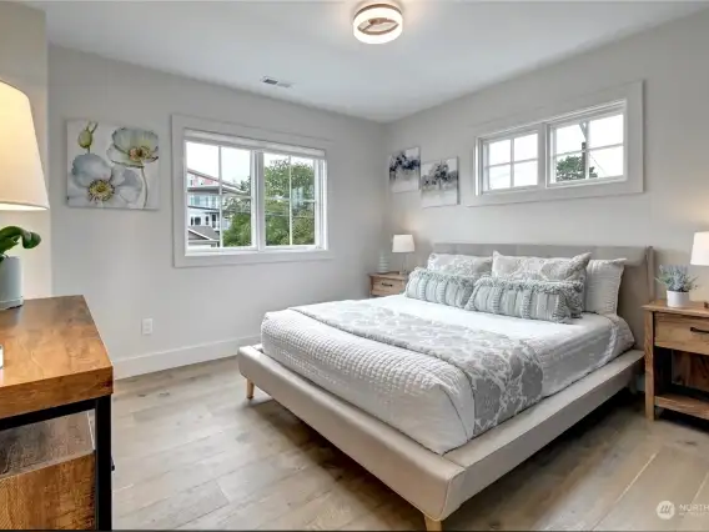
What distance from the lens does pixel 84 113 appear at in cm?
291

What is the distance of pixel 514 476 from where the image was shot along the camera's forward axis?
5.96 feet

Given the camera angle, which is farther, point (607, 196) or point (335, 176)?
point (335, 176)

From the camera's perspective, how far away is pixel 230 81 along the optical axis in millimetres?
3452

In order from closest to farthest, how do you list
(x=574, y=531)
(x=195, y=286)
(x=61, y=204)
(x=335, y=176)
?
(x=574, y=531) → (x=61, y=204) → (x=195, y=286) → (x=335, y=176)

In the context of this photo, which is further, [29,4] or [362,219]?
[362,219]

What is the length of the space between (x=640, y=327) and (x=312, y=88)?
3232mm

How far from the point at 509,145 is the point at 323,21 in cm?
195

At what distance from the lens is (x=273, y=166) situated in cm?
397

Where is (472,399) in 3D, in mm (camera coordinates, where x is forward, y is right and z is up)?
(1564, 464, -523)

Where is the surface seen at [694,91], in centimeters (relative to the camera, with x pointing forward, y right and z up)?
(253, 215, 110)

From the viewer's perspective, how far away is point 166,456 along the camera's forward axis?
2.00m

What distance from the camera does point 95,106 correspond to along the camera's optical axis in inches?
116

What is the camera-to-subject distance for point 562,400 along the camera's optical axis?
1.96 meters

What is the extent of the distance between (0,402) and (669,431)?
295 cm

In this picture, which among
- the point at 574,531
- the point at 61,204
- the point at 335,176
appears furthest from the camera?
the point at 335,176

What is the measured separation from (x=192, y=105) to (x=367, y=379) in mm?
2893

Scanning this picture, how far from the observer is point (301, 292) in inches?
163

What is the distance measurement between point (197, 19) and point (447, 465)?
2.82 meters

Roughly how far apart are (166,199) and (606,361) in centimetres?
342

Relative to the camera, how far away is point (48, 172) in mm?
2635

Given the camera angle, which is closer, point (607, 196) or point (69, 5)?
point (69, 5)

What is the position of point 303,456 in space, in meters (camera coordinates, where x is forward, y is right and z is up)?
(1.99, -0.25, -0.96)
